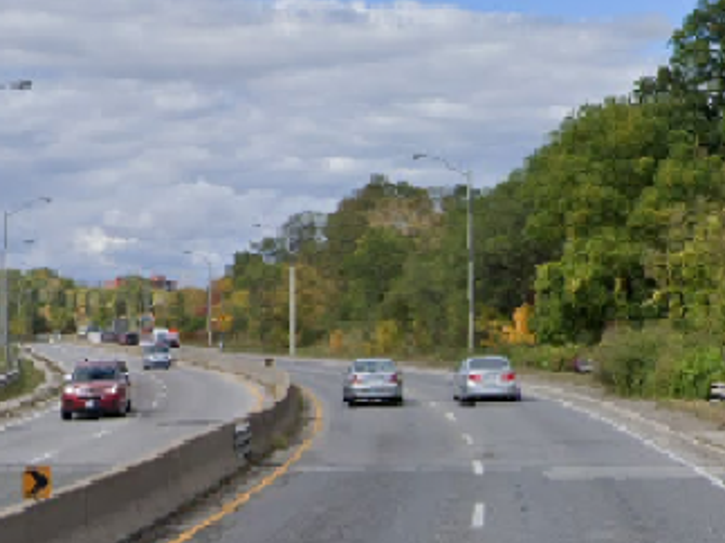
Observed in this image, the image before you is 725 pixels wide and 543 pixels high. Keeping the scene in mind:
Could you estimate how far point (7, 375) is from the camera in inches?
2963

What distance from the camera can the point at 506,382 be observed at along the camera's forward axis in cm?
5805

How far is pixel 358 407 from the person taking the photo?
2215 inches

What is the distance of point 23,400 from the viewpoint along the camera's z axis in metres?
67.0

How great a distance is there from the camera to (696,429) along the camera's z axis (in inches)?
1633

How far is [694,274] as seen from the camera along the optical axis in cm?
6810
